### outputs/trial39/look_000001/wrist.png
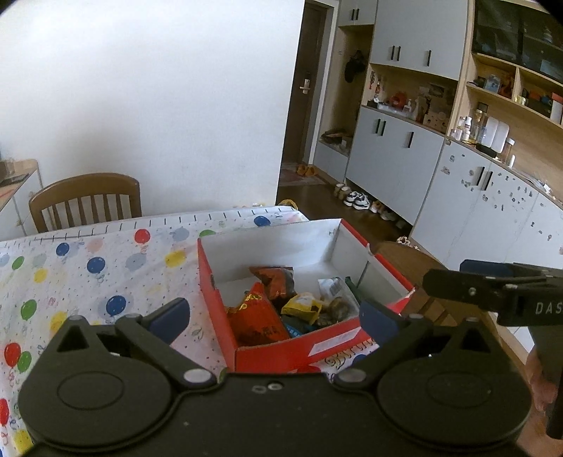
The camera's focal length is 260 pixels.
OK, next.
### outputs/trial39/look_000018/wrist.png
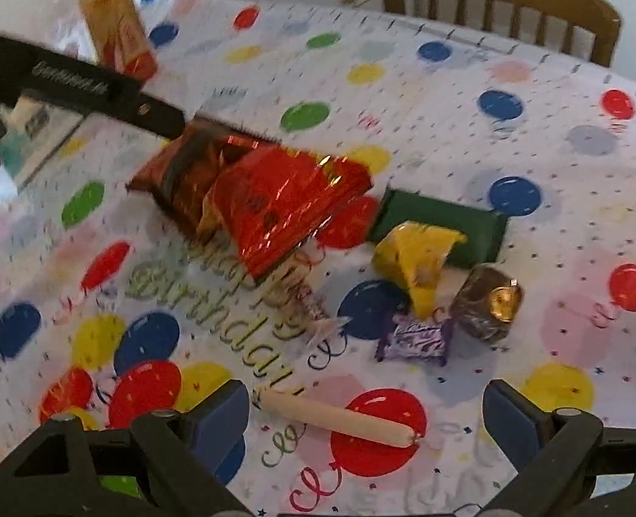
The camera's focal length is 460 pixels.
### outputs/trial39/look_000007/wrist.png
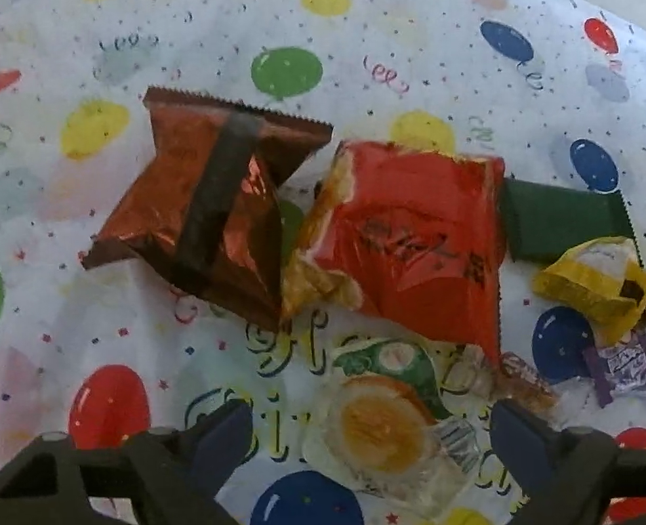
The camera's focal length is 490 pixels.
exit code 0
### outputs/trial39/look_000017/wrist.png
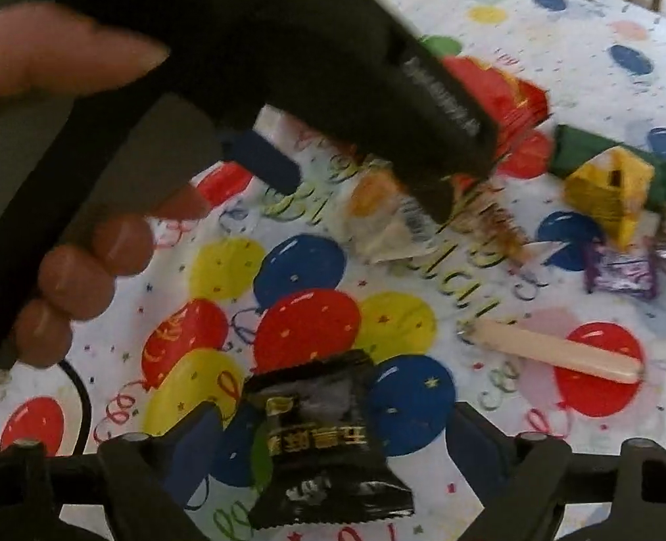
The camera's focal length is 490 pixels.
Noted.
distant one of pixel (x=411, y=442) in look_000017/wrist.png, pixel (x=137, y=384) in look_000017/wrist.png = pixel (x=137, y=384) in look_000017/wrist.png
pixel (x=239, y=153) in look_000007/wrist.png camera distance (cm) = 17.5
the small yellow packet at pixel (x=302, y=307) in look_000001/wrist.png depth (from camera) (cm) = 35.9
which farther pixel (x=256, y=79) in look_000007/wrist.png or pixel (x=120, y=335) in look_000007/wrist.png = pixel (x=256, y=79) in look_000007/wrist.png
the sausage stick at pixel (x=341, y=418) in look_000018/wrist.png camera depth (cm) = 21.3
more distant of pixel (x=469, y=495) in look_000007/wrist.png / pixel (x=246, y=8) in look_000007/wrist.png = pixel (x=246, y=8) in look_000007/wrist.png
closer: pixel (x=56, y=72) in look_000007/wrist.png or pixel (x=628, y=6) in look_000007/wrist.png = pixel (x=56, y=72) in look_000007/wrist.png
